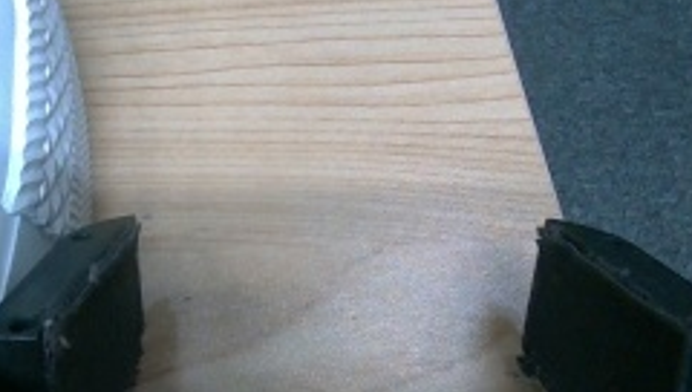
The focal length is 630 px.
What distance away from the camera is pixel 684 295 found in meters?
0.07

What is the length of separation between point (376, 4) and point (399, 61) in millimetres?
19

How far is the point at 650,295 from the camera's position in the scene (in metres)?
0.07

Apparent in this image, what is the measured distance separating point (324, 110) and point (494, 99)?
1.44 inches

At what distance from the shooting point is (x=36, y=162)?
0.09 metres

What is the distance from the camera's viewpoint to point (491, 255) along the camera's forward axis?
0.392ft

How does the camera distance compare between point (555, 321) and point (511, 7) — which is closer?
point (555, 321)

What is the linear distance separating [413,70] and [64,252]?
3.48 inches

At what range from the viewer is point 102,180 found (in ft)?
0.39

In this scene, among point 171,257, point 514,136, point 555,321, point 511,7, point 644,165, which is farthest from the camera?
point 511,7

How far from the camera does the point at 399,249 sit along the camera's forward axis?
0.387ft

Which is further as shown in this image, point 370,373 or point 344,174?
point 344,174

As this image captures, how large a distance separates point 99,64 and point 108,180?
31 millimetres

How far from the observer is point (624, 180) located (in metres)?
0.88

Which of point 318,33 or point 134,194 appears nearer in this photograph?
point 134,194

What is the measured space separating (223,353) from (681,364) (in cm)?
6.7

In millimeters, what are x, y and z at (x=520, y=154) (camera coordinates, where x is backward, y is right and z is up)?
(-133, 35, 8)

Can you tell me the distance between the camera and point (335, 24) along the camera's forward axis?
0.15 meters

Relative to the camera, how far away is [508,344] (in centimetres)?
11.0

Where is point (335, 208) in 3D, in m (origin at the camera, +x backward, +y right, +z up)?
(-0.121, -0.002, -0.003)

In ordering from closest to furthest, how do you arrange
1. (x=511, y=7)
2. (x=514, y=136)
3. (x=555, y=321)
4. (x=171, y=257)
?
(x=555, y=321), (x=171, y=257), (x=514, y=136), (x=511, y=7)

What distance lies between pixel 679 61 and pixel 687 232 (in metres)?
0.30

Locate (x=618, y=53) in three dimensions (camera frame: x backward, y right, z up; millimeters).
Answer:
(-1004, 403, 212)
